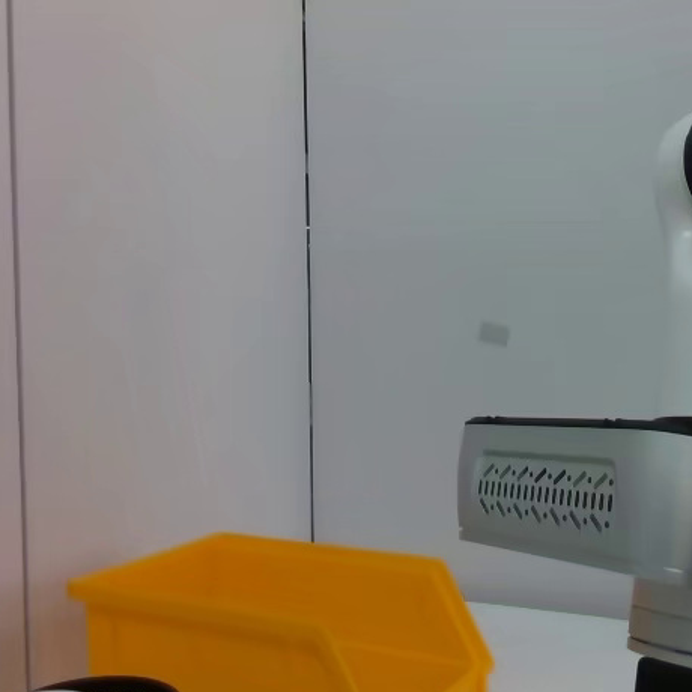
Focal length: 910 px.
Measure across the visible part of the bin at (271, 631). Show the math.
Physical size ≈ 23.2 cm
Edge pixels: (88, 628), (476, 628)
Size in the image = 476 − 88 = 388 px
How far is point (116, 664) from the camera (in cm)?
53.6
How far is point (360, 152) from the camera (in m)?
0.951
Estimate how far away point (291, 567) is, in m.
0.623
